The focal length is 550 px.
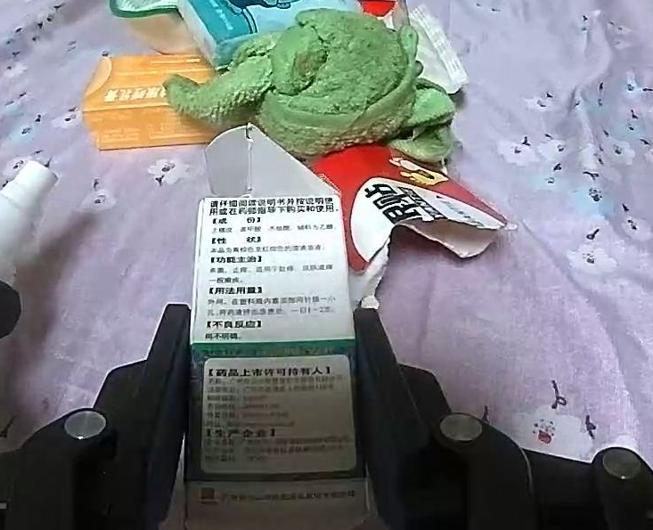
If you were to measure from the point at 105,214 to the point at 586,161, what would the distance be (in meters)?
0.229

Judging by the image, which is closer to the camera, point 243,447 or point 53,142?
point 243,447

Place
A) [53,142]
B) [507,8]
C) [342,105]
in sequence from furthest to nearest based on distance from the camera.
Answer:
[507,8] > [53,142] > [342,105]

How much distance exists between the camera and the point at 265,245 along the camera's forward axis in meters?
0.123

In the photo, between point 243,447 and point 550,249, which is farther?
point 550,249

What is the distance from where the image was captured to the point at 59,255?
21.2cm

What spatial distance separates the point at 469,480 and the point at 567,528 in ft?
0.063

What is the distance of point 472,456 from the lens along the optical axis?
8.0 cm

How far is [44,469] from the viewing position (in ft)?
0.225

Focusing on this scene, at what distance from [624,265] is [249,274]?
161 mm

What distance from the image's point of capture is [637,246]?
207mm

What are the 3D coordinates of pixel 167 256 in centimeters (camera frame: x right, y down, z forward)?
(-6.3, -0.3, 21.2)

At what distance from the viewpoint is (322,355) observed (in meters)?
0.111

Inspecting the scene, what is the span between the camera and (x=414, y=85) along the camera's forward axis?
211mm

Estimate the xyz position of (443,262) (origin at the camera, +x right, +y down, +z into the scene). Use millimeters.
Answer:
(45, 0, 207)

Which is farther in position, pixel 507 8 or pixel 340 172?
pixel 507 8

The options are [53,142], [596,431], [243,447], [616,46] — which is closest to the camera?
[243,447]

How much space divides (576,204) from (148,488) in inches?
8.37

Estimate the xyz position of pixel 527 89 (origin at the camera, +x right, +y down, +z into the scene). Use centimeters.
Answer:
(12.0, -9.8, 29.3)

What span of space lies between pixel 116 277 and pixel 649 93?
0.319 m

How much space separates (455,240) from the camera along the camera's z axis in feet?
0.625

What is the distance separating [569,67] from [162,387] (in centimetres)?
32.2

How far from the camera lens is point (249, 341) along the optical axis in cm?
11.1
